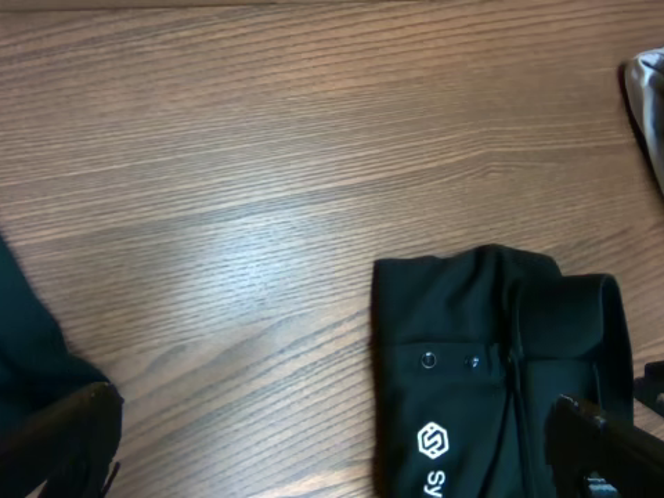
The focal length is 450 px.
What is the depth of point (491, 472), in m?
0.320
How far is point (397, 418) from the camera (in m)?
0.323
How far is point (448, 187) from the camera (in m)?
0.407
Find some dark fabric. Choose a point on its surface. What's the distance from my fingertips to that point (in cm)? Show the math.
Where the fingertips would meet: pixel (332, 409), depth ≈ 9.5 cm
Dark fabric: pixel (487, 306), depth ≈ 36.2 cm
Forward = object depth - fingertip depth = 36.2 - 9.5 = 26.7 cm
Right of the fingertips ≈ 12.3 cm
Down from the fingertips ≈ 1.1 cm
Straight-line distance = √(forward² + right² + down²) = √(26.7² + 12.3² + 1.1²) = 29.4 cm
